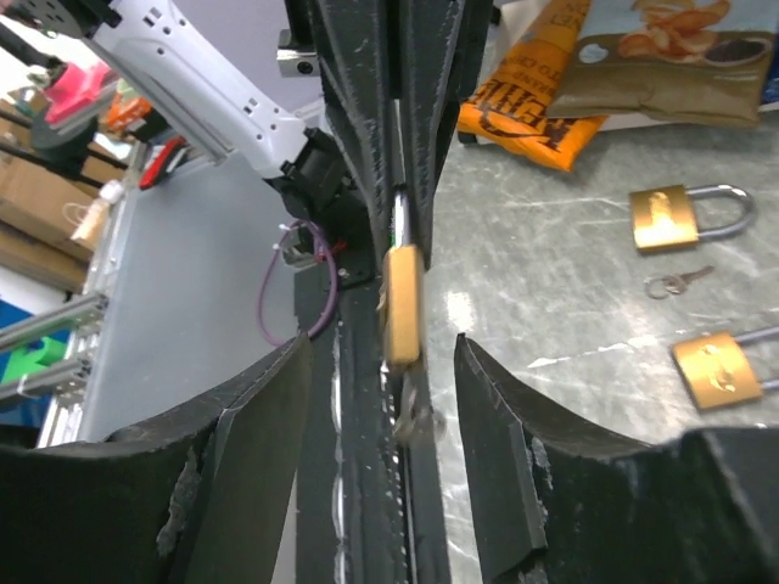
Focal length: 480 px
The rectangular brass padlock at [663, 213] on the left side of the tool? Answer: Nope
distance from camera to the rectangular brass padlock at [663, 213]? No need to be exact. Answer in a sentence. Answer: Measured from the camera, the rectangular brass padlock at [663, 213] is 453mm away.
